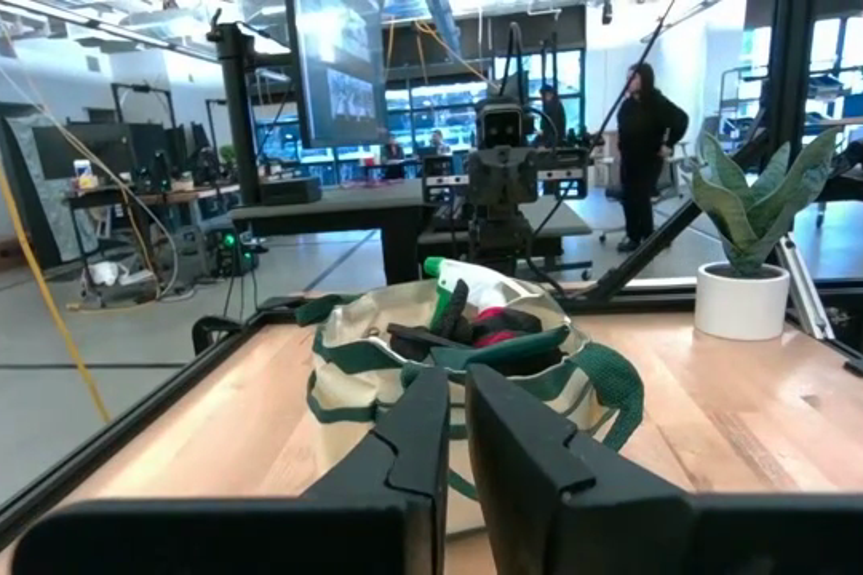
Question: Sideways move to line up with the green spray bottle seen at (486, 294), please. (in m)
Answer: 0.05 right

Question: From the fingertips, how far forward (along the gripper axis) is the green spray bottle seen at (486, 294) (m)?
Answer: 0.25

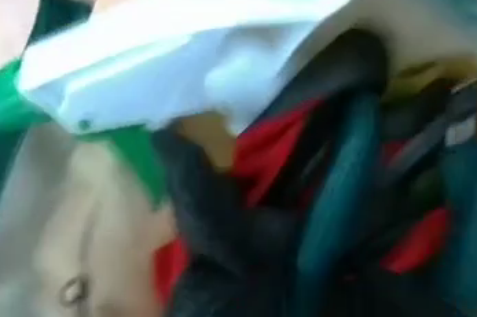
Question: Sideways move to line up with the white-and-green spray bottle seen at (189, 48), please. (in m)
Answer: 0.03 left

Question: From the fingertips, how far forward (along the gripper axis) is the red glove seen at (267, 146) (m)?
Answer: 0.02

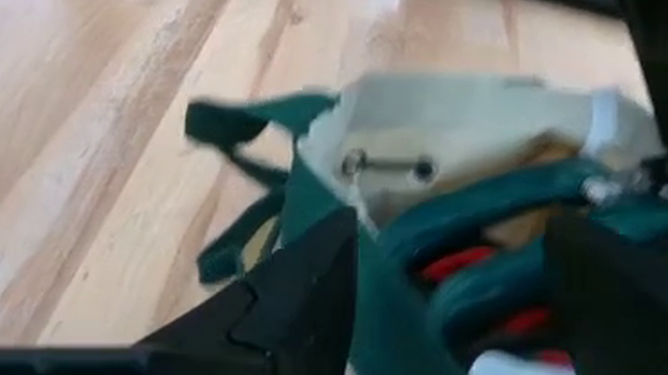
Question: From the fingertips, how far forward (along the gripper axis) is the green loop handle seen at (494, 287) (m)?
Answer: 0.02

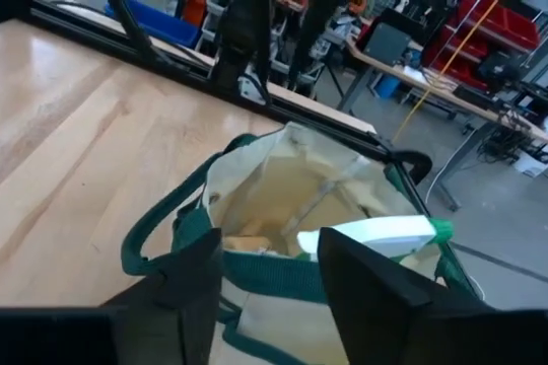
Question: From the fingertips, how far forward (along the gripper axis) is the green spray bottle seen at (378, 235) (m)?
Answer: 0.05

